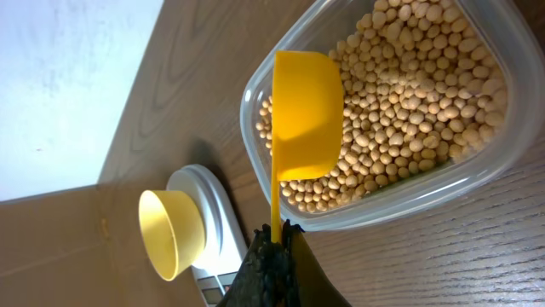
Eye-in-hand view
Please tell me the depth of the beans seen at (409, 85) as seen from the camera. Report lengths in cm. 15.6 cm
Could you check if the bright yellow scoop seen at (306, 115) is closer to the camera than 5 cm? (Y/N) N
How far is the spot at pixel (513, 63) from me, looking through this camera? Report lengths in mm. 97 mm
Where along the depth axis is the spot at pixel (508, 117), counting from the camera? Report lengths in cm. 10.2 cm
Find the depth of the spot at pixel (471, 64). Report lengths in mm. 131 mm
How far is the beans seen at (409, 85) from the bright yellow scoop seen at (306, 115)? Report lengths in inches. 3.3 in
